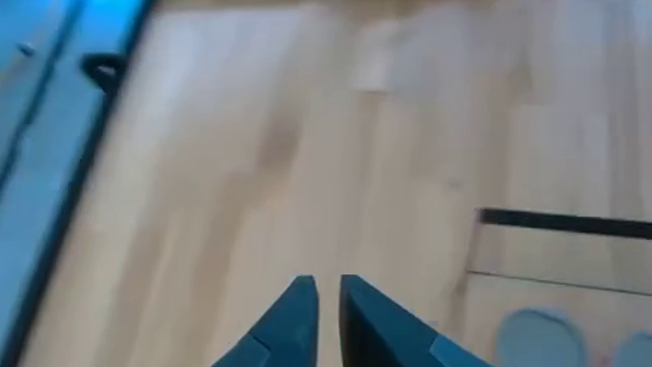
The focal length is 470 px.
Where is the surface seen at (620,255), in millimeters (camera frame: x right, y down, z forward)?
(270, 67, 452)

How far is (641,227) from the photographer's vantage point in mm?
460

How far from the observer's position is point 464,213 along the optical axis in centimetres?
49.9

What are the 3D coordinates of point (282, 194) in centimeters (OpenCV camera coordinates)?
(-5.2, 1.3, 55.1)

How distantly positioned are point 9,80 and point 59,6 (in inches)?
18.19

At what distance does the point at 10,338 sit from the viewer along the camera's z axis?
52.0 cm

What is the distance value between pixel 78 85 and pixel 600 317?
213.1 centimetres

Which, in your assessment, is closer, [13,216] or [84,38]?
[13,216]

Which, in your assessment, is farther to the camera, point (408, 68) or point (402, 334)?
point (408, 68)

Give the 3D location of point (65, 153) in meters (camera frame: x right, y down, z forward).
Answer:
(-1.065, -0.123, 1.824)

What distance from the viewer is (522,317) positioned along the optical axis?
1.220 feet

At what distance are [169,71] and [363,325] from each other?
26.36 inches

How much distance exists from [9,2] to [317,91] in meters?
2.602

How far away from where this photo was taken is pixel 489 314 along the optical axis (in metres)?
0.411

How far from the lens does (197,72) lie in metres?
0.667

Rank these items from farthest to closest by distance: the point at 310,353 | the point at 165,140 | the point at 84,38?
the point at 84,38 > the point at 165,140 > the point at 310,353

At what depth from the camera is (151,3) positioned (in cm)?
74.5

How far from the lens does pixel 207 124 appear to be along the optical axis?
62.0 centimetres

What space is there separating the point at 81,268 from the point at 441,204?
17.38 inches

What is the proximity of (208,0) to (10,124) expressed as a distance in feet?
5.756

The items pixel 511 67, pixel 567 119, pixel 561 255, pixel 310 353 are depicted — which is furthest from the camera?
pixel 511 67

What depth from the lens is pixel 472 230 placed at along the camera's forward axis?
1.606 ft

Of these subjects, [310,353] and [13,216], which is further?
[13,216]
